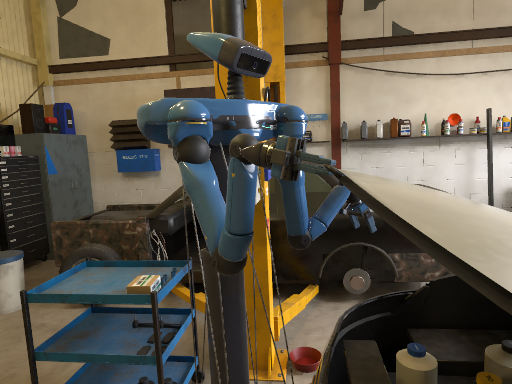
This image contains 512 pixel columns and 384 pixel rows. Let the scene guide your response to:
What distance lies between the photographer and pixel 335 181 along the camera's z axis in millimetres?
3314

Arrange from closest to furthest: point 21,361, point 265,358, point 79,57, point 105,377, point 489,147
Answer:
point 105,377 < point 265,358 < point 21,361 < point 489,147 < point 79,57

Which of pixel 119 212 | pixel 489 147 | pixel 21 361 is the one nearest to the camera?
pixel 21 361

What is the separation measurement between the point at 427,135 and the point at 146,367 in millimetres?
4767

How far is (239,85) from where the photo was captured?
4.111ft

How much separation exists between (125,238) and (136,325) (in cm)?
178.5

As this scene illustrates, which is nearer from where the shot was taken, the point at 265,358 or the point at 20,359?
the point at 265,358

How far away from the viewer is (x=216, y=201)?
1.030 meters

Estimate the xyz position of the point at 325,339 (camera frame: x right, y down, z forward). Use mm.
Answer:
(536, 1137, 2749)

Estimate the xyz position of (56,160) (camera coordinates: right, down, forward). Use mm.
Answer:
(-2934, -463, 5244)

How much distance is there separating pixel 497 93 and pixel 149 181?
5.472 metres

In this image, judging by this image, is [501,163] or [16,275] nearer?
[16,275]

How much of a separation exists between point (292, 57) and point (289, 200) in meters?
4.603

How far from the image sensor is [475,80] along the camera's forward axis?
5.150 metres

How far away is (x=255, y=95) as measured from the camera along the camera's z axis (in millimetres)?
2158

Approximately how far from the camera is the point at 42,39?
5810mm

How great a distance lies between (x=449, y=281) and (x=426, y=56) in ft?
15.267

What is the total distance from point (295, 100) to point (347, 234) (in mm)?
2938

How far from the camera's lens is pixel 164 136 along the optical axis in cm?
125.0

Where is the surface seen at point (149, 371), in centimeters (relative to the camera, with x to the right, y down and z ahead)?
(-65.9, 111.0, 220.5)

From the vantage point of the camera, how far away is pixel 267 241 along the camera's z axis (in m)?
2.287

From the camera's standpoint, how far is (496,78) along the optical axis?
5.110 meters
